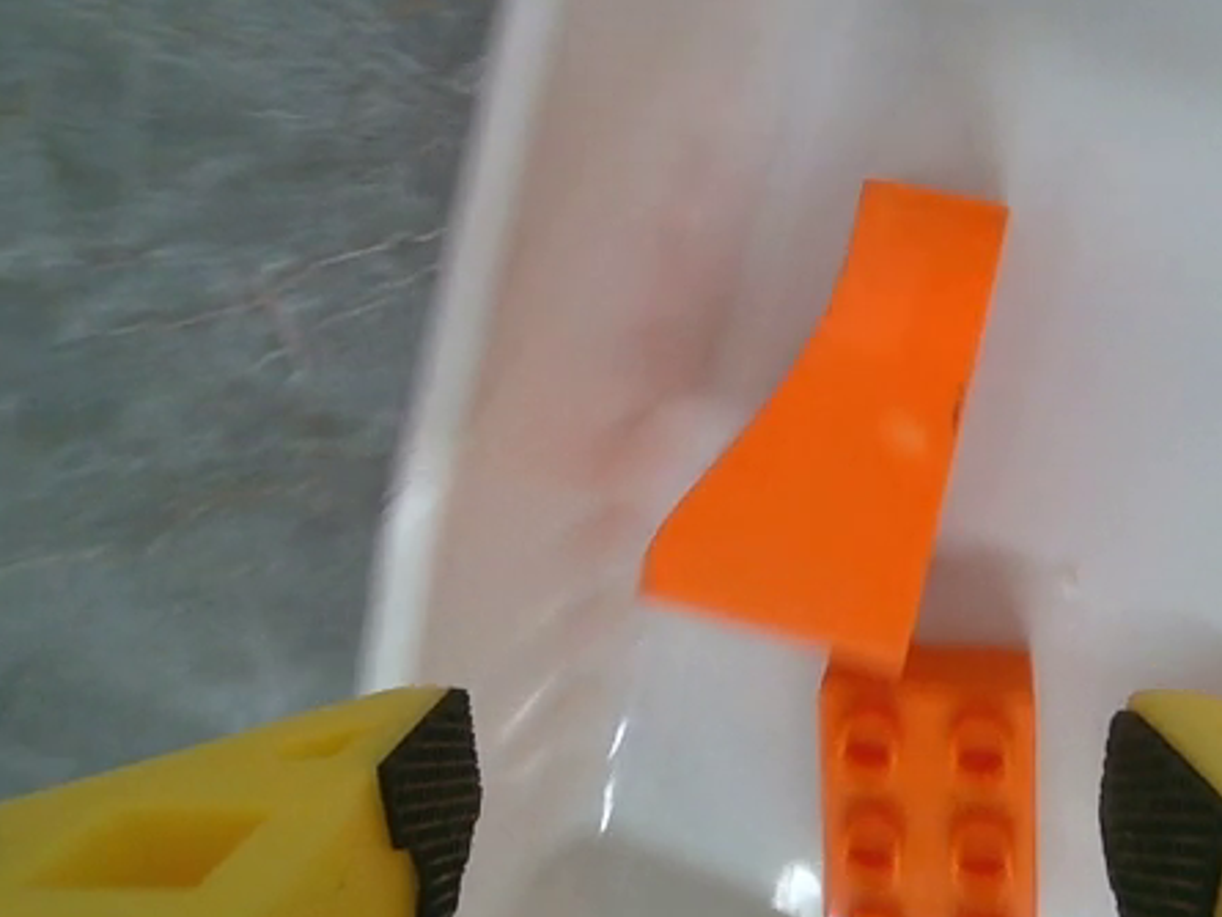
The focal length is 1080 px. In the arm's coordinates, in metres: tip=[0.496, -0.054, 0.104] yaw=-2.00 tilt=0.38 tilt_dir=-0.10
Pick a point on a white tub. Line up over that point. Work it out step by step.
White tub: pixel (503, 226)
Spot straight below the gripper: (840, 569)
Offset right in the image ≈ -0.032 m
Offset up in the image ≈ 0.045 m
Image right, in the arm's axes = (cos(yaw), sin(yaw)) = (cos(-2.00), sin(-2.00)) = (-0.416, -0.909)
Image up, in the arm's axes = (-sin(yaw), cos(yaw)) = (0.909, -0.416)
Move = offset right × image right + offset up × image up = -0.032 × (-0.416, -0.909) + 0.045 × (0.909, -0.416) = (0.054, 0.010) m
Target = tip + move = (0.496, -0.054) + (0.054, 0.010) = (0.550, -0.044) m
Distance to move = √(0.054² + 0.010²) = 0.055 m
Lined up before the move (within 0.02 m)? 0.055 ≥ 0.02, so no
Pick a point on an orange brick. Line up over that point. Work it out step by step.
Orange brick: pixel (841, 418)
Spot straight below the gripper: (840, 569)
Offset right in the image ≈ 0.000 m
Offset up in the image ≈ 0.020 m
Image right, in the arm's axes = (cos(yaw), sin(yaw)) = (cos(-2.00), sin(-2.00)) = (-0.416, -0.909)
Image up, in the arm's axes = (-sin(yaw), cos(yaw)) = (0.909, -0.416)
Move = offset right × image right + offset up × image up = 0.000 × (-0.416, -0.909) + 0.020 × (0.909, -0.416) = (0.018, -0.008) m
Target = tip + move = (0.496, -0.054) + (0.018, -0.008) = (0.514, -0.062) m
Distance to move = √(0.018² + (-0.008)²) = 0.01970 m
Lined up before the move (within 0.02 m)? 0.01970 < 0.02, so yes
